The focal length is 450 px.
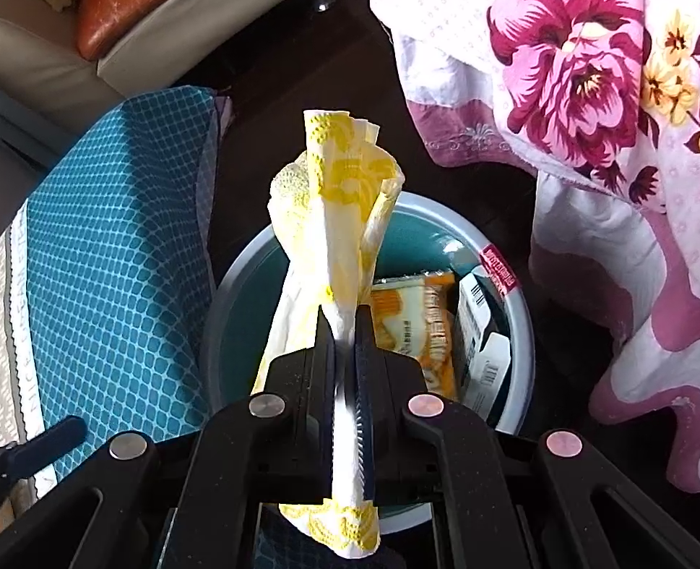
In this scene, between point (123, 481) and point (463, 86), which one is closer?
point (123, 481)

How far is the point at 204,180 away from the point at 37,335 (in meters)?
0.264

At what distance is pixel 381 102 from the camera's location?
0.930 m

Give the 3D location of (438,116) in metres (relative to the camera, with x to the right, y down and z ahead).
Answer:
(0.099, -0.183, 0.459)

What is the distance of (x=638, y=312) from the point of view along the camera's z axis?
1.059ft

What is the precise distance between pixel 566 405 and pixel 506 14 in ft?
1.527

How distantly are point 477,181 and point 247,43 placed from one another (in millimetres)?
843

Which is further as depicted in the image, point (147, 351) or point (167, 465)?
point (147, 351)

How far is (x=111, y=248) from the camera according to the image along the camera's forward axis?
0.334 meters

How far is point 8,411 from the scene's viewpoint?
0.355 m

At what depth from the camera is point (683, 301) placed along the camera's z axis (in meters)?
0.204

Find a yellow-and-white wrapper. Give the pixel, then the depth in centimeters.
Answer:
(332, 206), 11.2 centimeters

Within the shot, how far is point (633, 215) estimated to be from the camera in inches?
10.56

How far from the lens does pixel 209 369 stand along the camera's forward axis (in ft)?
1.017

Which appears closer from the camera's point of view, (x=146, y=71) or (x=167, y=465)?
(x=167, y=465)

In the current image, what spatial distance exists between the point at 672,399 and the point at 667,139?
31.1cm

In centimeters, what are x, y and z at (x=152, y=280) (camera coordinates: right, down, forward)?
(-14.3, 0.1, 30.2)

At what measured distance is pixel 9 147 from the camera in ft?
3.177
